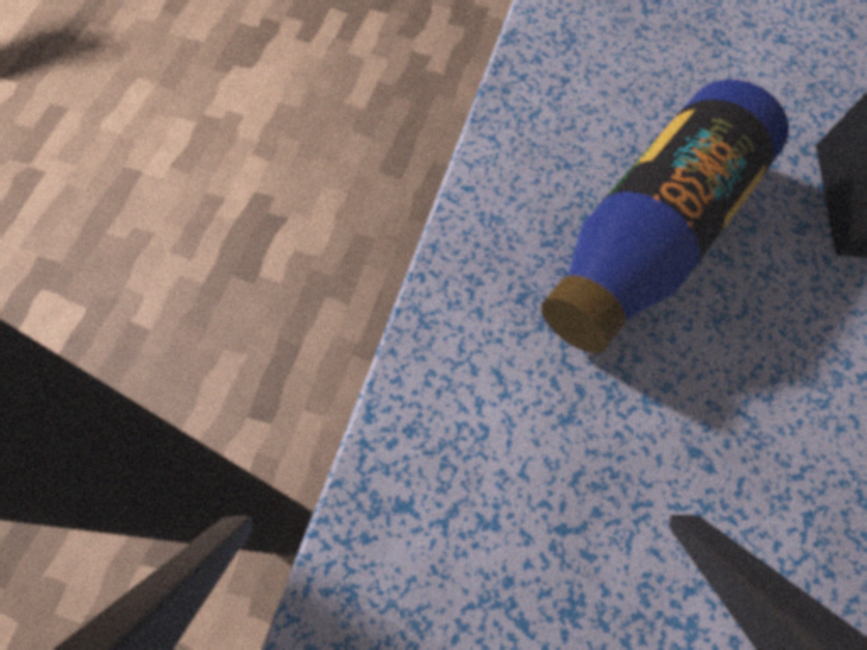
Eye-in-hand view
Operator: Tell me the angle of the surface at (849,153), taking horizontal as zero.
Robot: 90 deg
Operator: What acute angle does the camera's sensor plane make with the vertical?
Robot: 67 deg
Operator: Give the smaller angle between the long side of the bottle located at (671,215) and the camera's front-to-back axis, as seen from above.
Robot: 35 deg
